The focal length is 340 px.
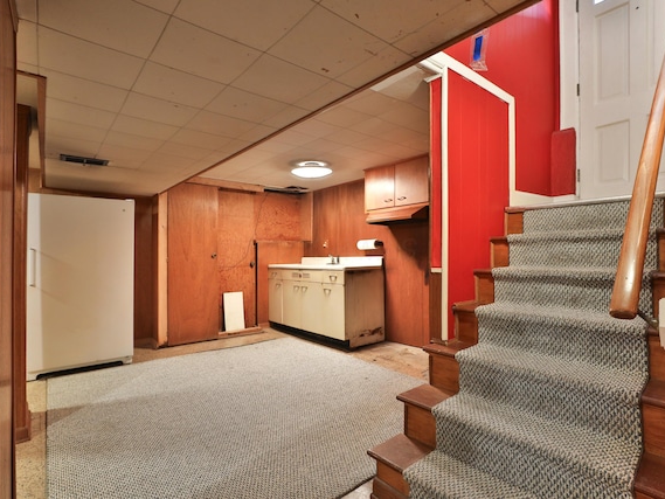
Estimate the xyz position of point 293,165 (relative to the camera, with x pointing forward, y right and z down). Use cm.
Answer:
(406, -46, -101)

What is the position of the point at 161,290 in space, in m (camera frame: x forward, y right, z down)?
(4.29, -2.14, 0.51)

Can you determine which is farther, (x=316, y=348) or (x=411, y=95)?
(x=316, y=348)

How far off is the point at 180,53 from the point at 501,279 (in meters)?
2.01

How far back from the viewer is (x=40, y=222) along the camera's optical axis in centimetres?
322

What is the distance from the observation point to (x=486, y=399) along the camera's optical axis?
1.59m

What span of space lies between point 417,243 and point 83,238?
3582mm

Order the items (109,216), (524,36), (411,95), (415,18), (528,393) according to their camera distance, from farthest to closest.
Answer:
(109,216) > (524,36) > (411,95) > (528,393) > (415,18)

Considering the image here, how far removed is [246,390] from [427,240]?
2.52 m

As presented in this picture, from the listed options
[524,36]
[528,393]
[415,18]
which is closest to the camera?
[415,18]

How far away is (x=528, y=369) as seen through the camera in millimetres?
1459

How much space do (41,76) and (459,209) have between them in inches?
88.2

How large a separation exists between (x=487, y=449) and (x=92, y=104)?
8.33 feet

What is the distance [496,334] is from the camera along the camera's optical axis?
70.5 inches

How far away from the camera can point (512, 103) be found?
101 inches

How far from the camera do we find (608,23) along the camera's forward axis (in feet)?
9.07

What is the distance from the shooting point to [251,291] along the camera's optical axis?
17.4 ft

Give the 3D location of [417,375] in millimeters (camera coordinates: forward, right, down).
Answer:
(3159, 809, 1193)

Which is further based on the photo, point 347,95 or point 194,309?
point 194,309

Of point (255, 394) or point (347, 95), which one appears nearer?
point (347, 95)

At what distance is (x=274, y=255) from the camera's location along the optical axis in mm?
5516

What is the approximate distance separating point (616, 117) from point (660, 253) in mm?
1749

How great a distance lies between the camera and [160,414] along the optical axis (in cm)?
250
